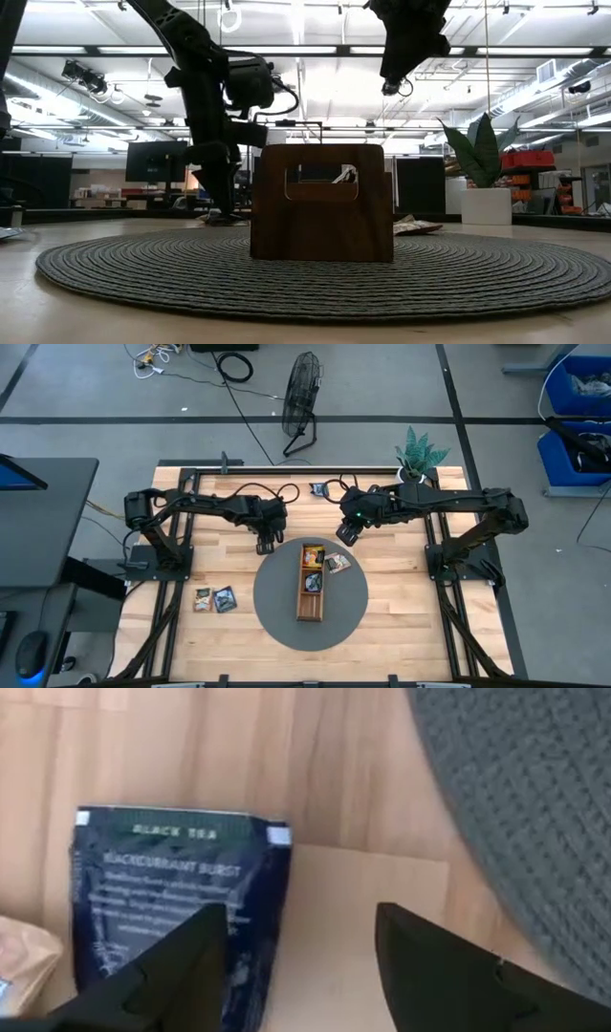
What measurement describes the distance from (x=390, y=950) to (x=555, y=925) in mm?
58

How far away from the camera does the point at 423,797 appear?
0.128 m

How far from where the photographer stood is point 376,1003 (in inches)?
5.32

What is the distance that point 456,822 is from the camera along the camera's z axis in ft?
0.416

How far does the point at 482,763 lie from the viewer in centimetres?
12.4

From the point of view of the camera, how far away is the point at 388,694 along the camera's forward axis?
0.408 feet

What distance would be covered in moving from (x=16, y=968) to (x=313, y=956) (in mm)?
81

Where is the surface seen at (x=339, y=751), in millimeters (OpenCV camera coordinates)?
(9, -29, 126)

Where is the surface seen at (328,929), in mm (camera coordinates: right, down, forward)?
(6, 19, 133)

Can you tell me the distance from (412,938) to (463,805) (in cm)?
5.3

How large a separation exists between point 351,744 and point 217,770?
3.7 cm

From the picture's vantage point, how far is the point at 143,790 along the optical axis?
0.421 feet

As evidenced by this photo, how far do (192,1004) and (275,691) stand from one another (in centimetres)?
8.6

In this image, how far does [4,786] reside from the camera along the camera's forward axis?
0.128 m

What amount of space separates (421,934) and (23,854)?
0.113m

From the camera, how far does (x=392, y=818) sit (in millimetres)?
128

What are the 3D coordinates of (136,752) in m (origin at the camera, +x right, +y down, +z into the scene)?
(-0.047, -0.030, 0.127)

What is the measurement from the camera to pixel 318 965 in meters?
0.134
